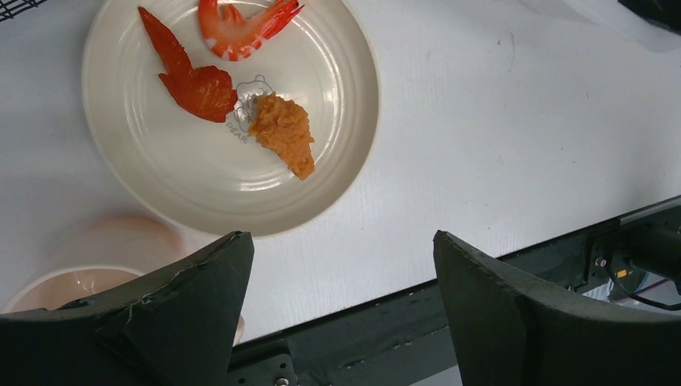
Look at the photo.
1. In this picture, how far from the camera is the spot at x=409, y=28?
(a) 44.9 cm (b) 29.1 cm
(b)
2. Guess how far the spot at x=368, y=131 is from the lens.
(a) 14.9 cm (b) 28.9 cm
(b)
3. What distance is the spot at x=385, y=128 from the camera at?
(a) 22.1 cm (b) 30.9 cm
(b)
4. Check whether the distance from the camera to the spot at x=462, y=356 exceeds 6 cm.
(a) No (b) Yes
(b)
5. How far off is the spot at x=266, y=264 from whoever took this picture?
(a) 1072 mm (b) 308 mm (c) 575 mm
(b)
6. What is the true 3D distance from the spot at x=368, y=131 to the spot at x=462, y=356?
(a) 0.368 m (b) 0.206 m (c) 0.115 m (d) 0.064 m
(b)
